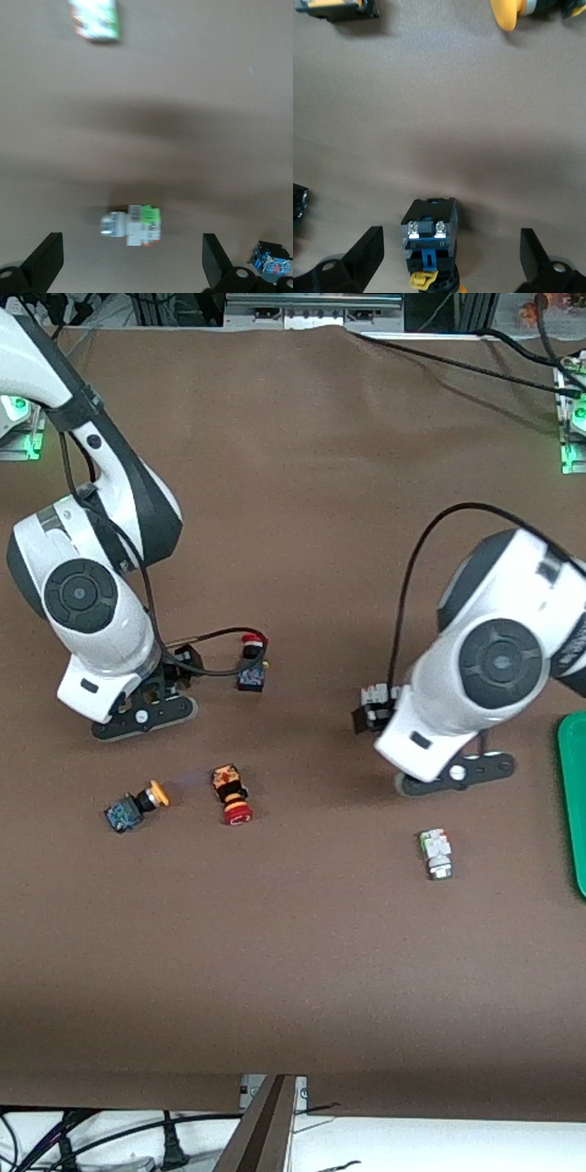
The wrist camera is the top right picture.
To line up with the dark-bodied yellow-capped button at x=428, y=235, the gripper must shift left.
